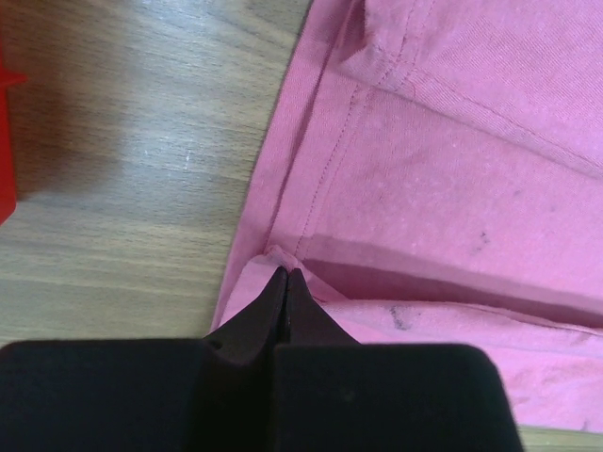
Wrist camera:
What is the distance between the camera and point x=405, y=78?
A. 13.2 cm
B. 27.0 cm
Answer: A
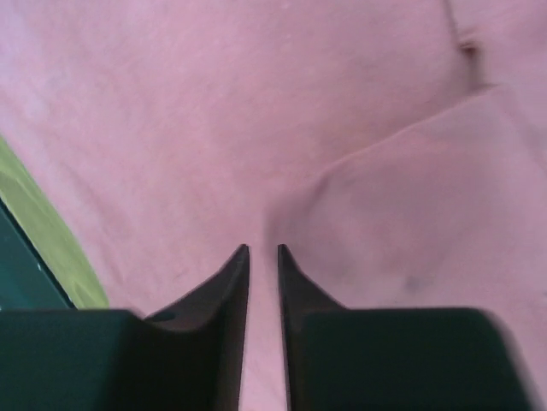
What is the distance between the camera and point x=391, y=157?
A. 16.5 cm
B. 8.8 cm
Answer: A
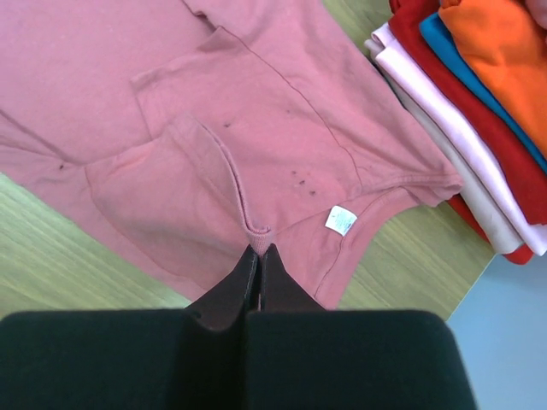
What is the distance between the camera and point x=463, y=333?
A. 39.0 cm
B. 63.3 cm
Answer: A
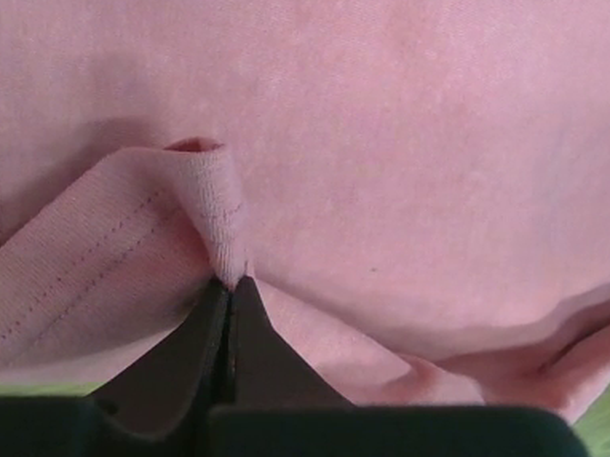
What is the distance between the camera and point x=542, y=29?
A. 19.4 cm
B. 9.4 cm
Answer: A
